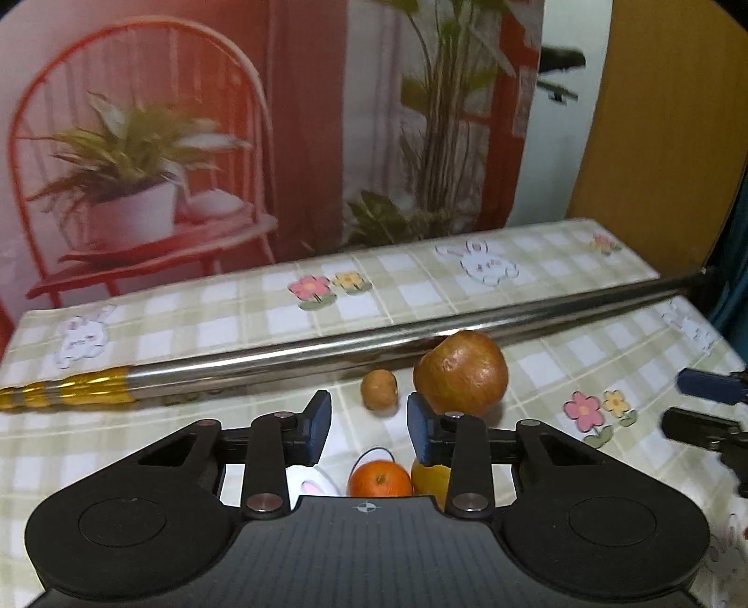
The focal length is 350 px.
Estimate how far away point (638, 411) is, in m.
0.229
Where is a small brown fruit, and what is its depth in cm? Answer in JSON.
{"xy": [380, 383], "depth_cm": 22.5}
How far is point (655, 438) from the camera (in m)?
0.208
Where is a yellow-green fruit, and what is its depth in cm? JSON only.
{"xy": [429, 480], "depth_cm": 17.0}
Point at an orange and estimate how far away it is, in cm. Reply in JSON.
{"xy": [380, 478], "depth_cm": 17.2}
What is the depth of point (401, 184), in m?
0.541
